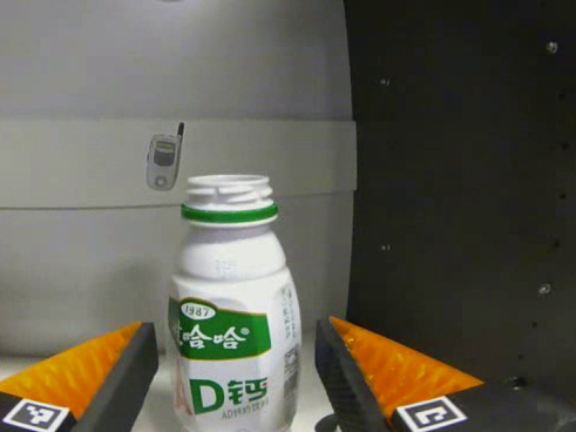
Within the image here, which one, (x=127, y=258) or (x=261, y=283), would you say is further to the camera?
(x=127, y=258)

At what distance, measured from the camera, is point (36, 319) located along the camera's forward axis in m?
0.262

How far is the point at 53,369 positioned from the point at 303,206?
0.269 m

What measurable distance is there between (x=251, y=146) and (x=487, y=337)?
0.255 metres

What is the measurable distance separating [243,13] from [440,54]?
17.5cm

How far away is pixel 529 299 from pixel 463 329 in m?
0.068

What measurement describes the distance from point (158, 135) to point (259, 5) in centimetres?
16.6

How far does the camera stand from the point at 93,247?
26.8cm

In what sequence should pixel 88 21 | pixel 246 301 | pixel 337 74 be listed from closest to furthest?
pixel 246 301, pixel 88 21, pixel 337 74

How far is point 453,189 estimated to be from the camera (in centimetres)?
25.7

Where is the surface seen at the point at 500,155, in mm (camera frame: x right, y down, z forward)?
(139, -36, 214)

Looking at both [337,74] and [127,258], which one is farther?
[337,74]

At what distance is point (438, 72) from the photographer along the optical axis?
0.246 metres

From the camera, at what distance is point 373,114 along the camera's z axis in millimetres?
326

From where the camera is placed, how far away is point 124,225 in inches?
10.80

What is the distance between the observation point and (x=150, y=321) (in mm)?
300

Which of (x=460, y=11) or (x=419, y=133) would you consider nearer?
(x=460, y=11)

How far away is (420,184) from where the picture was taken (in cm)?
28.9

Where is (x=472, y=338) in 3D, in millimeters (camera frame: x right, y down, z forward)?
(140, 110, 247)

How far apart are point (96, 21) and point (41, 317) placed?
289 millimetres

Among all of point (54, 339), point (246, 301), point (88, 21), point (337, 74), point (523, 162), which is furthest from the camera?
point (337, 74)

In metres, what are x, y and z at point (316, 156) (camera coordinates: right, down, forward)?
(0.026, -0.060, 0.334)

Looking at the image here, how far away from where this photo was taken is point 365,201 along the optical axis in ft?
1.174
